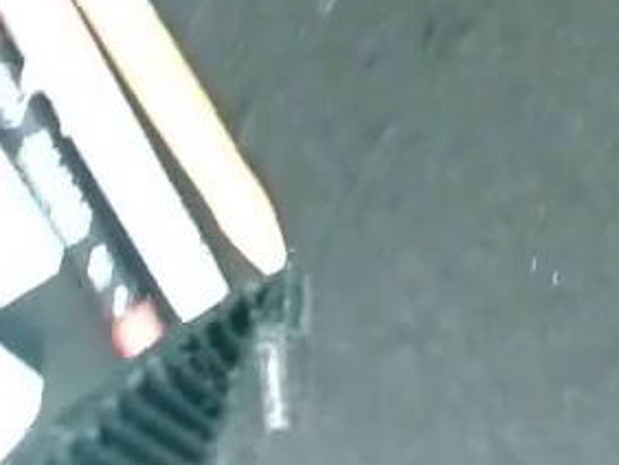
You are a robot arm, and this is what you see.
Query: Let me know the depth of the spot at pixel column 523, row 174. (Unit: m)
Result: approximately 0.271 m
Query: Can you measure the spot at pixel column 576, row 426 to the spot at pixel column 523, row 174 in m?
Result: approximately 0.079 m
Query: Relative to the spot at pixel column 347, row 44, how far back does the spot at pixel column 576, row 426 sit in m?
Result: approximately 0.039 m
